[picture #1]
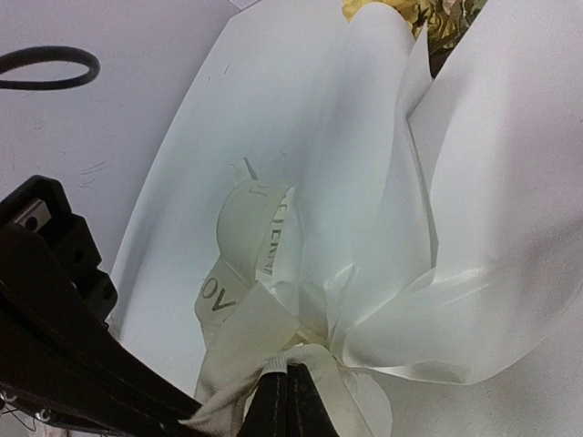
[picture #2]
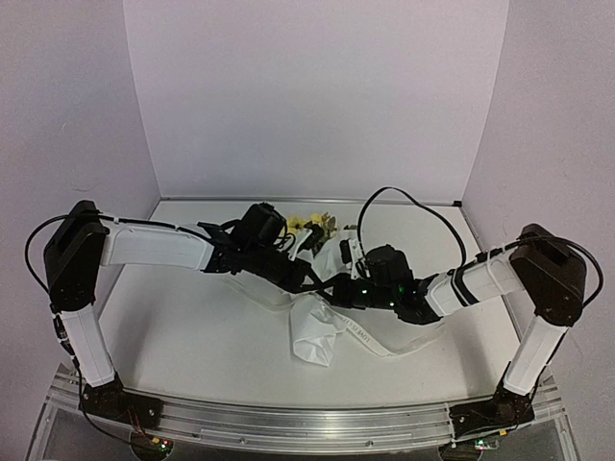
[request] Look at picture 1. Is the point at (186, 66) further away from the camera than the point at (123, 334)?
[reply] Yes.
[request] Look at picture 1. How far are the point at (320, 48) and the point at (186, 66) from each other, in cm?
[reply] I get 41.6 centimeters.
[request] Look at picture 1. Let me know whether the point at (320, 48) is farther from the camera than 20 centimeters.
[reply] Yes.
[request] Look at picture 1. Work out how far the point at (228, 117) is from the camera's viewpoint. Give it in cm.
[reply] The point at (228, 117) sits about 41.1 centimeters away.
